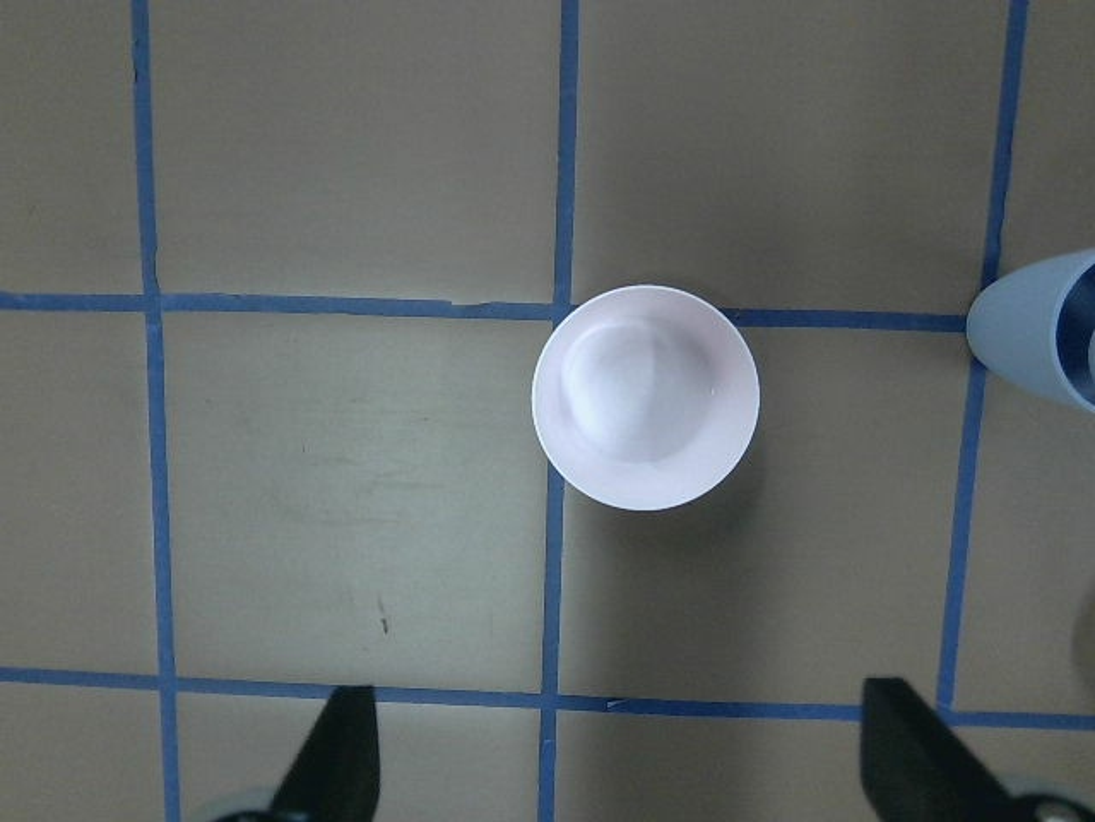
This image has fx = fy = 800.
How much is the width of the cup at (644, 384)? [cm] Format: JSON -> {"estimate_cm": 11.9}
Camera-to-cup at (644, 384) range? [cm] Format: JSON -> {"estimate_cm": 45.9}
